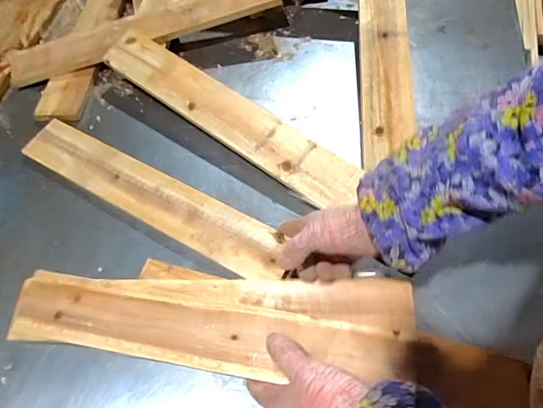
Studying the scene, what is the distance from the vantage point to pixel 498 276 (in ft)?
1.782

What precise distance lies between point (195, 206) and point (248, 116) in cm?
16.6

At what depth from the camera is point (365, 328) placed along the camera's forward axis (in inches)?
19.02

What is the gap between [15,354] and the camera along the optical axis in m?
0.530

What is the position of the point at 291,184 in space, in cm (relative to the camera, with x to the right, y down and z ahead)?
(2.9, -2.9, 62.0)

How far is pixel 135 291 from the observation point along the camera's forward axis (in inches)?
20.51

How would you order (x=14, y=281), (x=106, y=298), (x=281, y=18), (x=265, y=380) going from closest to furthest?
1. (x=265, y=380)
2. (x=106, y=298)
3. (x=14, y=281)
4. (x=281, y=18)

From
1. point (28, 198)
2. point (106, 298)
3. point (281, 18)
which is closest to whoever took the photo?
point (106, 298)

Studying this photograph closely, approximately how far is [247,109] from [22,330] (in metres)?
0.430

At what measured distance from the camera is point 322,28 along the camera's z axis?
83.5 centimetres

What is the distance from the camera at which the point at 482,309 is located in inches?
20.98

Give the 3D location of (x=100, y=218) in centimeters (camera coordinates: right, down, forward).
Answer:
(-25.7, 2.2, 63.8)

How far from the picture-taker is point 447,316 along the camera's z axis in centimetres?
53.9

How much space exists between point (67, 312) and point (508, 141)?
20.16 inches

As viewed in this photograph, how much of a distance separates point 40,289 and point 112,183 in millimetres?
186

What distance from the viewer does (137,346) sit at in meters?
0.488

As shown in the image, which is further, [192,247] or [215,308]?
[192,247]

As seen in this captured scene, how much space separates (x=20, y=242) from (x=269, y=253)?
1.201 ft

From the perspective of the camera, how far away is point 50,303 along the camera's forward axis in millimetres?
521

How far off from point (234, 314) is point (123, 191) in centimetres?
27.2

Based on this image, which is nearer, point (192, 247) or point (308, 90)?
point (192, 247)

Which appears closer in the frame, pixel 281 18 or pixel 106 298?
pixel 106 298

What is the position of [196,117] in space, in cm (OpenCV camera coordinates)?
(-12.0, -13.8, 68.0)
